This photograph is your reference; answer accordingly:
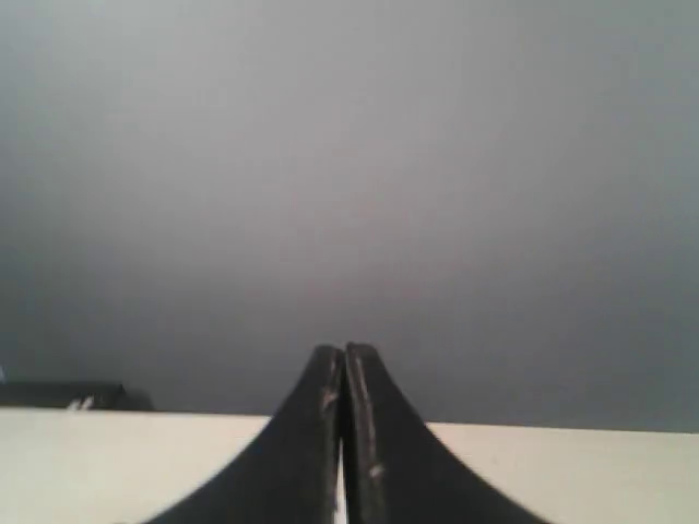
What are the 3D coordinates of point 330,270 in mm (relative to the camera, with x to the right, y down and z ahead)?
(-31, 53, 947)

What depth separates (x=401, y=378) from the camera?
1.02 m

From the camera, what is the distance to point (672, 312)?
2.985 ft

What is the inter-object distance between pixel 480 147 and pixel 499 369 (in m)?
0.42

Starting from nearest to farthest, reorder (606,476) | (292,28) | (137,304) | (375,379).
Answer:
(375,379)
(606,476)
(292,28)
(137,304)

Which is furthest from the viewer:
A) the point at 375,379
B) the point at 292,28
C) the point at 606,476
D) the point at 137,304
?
the point at 137,304

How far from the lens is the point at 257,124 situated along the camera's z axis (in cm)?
84.8

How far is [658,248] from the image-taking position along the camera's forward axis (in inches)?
33.97

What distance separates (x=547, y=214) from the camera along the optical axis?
2.818 feet

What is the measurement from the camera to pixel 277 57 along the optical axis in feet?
2.62

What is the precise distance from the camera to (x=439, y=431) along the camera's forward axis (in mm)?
677

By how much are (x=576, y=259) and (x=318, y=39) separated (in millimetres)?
536

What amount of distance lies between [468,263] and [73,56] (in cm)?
70.2

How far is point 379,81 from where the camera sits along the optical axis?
79.7cm

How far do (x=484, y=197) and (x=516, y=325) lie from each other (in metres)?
0.25

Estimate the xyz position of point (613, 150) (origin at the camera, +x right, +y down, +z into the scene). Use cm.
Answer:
(39.3, -13.3, 80.4)

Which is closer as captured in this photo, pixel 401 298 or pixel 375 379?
pixel 375 379

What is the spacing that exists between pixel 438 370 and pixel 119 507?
591mm

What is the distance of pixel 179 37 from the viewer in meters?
0.80

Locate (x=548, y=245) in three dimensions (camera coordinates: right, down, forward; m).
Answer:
(0.327, 0.008, 0.881)

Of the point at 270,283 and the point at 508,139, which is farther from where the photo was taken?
the point at 270,283

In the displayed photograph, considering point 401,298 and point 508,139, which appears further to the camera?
point 401,298

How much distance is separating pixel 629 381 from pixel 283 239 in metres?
0.67
